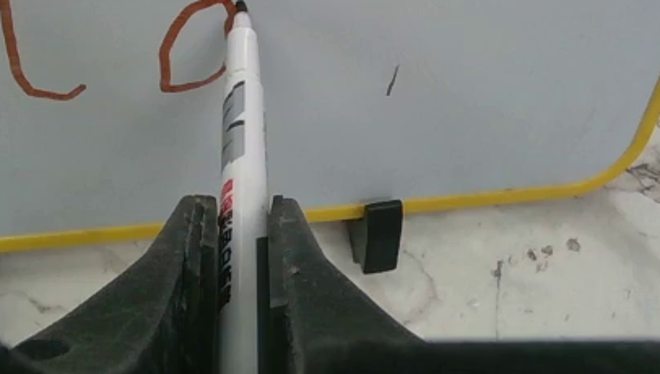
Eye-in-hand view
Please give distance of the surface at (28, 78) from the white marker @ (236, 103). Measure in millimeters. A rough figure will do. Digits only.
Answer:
71
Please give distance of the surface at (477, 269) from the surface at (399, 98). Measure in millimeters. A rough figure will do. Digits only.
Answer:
94
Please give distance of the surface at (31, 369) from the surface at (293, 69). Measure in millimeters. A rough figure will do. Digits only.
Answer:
175
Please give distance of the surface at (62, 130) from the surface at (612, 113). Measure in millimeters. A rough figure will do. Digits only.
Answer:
184
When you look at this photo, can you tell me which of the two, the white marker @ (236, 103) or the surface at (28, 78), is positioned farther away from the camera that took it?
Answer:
surface at (28, 78)
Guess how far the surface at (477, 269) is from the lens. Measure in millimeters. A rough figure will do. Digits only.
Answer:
288
